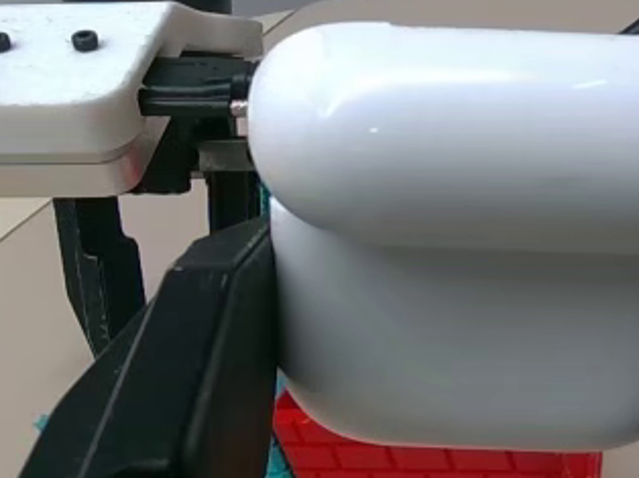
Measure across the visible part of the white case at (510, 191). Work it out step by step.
Real size ≈ 4.5 cm
Edge pixels: (500, 447), (517, 31)
Size in the image = √((517 − 500)² + (447 − 31)²) = 416 px
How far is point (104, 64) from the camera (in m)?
0.158
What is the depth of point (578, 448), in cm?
8.9
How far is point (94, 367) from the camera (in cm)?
6.8
